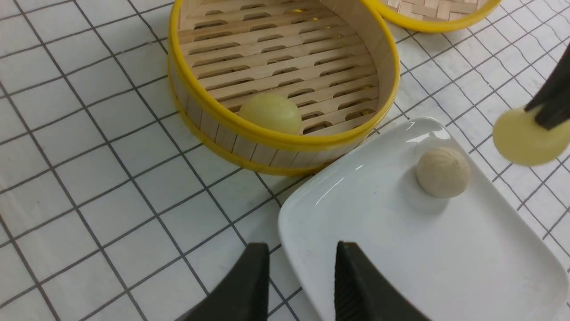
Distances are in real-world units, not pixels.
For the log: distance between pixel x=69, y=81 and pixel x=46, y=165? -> Somewhere around 8.3 cm.
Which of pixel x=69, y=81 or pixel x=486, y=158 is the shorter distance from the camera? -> It's pixel x=69, y=81.
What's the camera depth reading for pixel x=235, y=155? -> The depth is 35.8 cm.
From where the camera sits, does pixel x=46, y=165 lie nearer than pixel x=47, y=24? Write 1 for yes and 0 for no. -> 1
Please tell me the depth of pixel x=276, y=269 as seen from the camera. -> Roughly 34.0 cm from the viewpoint.
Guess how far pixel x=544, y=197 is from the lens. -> About 45.3 cm from the camera.
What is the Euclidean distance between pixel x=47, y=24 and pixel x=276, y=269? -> Roughly 31.5 cm.
